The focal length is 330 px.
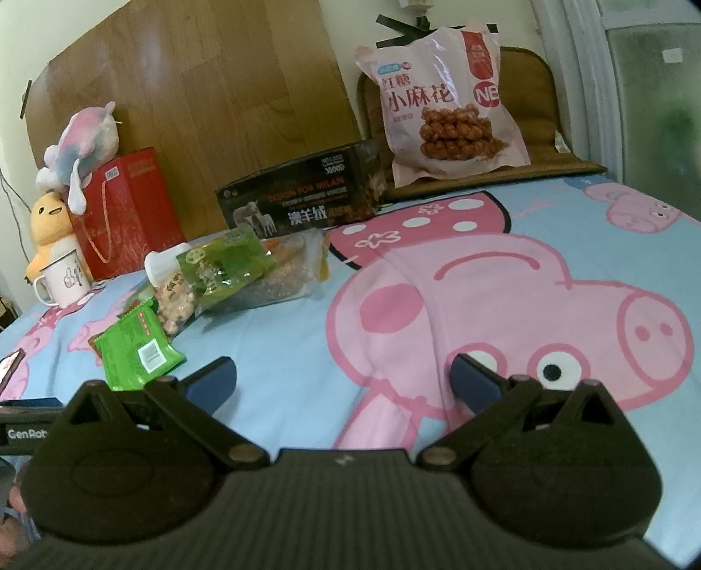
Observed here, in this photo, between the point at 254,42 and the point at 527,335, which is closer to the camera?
the point at 527,335

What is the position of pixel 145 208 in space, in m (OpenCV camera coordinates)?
(-0.337, -0.132, 0.474)

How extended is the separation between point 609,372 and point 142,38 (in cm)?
82.6

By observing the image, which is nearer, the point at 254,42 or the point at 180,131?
the point at 254,42

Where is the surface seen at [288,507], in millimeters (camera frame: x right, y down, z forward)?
(-9, 35, 43)

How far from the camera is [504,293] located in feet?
0.553

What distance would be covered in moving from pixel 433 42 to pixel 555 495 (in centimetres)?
53.1

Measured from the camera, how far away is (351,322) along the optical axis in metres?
0.186

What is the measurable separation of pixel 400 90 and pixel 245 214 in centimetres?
28.2

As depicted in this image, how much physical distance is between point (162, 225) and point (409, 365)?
0.524 metres

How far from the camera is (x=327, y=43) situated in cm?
42.4

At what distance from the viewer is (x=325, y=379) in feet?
0.497

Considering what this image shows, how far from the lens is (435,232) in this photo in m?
0.271

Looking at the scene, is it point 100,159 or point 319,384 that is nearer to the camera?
point 319,384

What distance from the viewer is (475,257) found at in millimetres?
214

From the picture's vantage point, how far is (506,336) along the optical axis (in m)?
0.141

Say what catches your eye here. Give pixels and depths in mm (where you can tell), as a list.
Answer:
- green-labelled bag (223,267): 243 mm
- bright green packet (133,351)

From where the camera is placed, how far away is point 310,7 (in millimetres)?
399
